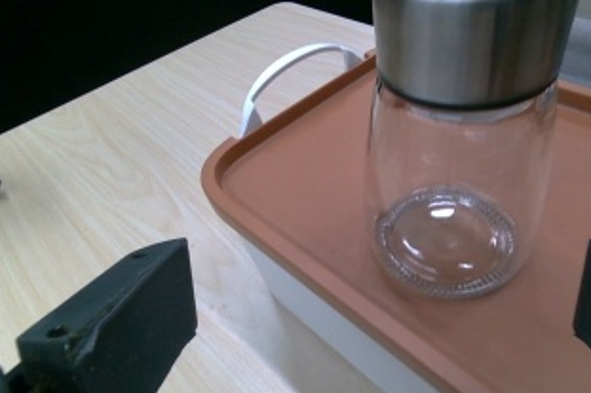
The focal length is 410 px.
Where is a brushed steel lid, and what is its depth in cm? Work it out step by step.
Location: (470, 52)
Endpoints: (377, 54), (561, 54)
Size in the image = 561 - 377 = 184 px
Actual size ≈ 4.5 cm
Depth = focal length · actual size / size in the image = 410 · 4.5 / 184 = 10.0 cm
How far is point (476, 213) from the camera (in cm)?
13.1
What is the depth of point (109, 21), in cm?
65.7
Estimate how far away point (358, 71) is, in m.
0.265
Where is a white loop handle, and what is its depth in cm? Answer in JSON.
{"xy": [251, 118], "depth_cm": 22.5}
